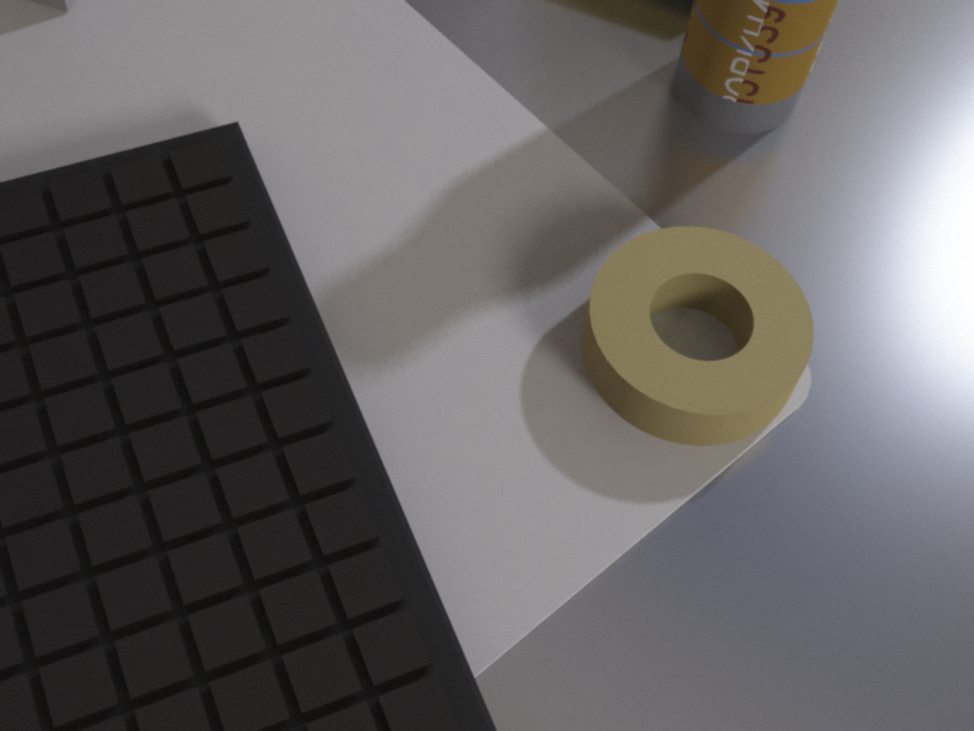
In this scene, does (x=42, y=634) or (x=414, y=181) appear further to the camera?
(x=414, y=181)

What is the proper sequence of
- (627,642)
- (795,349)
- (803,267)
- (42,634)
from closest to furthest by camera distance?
1. (42,634)
2. (627,642)
3. (795,349)
4. (803,267)

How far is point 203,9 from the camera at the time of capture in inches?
18.62

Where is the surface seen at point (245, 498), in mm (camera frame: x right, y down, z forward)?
(-66, 36, 354)

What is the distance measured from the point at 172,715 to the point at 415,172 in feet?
0.66

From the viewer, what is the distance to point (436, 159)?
17.48 inches

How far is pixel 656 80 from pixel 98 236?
20.7 centimetres

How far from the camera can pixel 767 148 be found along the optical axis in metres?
0.46

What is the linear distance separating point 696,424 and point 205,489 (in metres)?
0.14

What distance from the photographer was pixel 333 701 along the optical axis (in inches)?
12.88

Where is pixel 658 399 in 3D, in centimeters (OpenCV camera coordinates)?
(5.0, 1.0, 37.8)

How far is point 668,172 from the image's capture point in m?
0.45

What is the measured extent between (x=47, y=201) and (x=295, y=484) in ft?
0.42

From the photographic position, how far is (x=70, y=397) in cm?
36.6

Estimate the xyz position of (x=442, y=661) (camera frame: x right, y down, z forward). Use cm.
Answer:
(-1.1, 7.7, 33.7)

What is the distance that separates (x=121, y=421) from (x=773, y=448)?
0.19m

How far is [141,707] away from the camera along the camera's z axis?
322 mm

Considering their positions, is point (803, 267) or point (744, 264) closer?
point (744, 264)

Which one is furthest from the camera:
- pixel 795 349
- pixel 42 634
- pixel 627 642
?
pixel 795 349

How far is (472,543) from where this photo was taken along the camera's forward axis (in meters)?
0.37

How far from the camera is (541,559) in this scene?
369mm

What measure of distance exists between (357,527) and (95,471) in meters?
0.07
